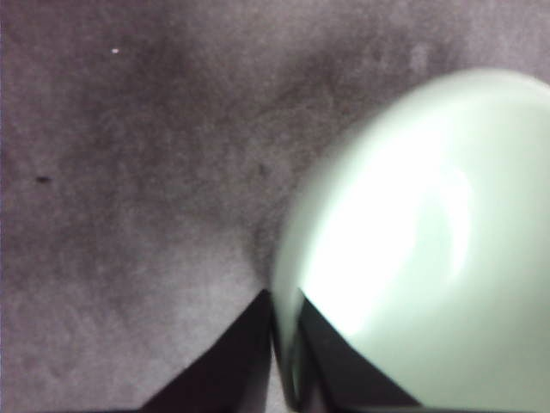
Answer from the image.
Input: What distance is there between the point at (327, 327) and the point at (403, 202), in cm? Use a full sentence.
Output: The direct distance between the point at (327, 327) and the point at (403, 202) works out to 7.5 centimetres.
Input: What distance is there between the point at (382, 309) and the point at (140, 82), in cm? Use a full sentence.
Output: The direct distance between the point at (382, 309) and the point at (140, 82) works out to 12.4 centimetres.
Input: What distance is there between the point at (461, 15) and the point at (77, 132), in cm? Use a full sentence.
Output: The direct distance between the point at (461, 15) and the point at (77, 132) works out to 16.4 centimetres.
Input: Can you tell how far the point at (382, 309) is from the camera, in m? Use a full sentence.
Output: The z-distance from the camera to the point at (382, 309) is 0.156 metres.
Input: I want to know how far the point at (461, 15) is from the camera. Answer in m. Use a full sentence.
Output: The range from the camera to the point at (461, 15) is 0.173 metres.
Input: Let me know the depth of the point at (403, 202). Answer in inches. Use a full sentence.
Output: Seen from the camera, the point at (403, 202) lies at a depth of 6.0 inches.
